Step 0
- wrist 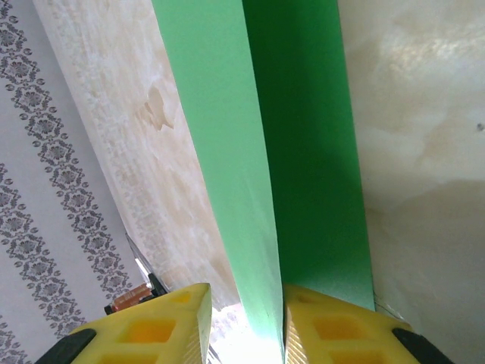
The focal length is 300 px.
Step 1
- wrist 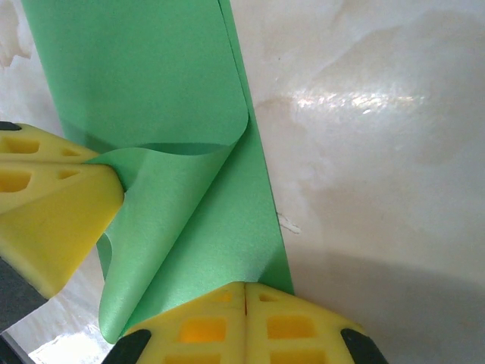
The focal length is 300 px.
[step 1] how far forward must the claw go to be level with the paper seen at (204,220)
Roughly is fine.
1 cm
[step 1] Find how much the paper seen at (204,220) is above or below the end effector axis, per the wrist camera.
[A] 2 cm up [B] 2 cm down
A
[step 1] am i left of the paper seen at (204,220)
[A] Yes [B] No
B
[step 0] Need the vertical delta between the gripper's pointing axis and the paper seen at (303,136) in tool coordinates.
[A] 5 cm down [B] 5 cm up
B
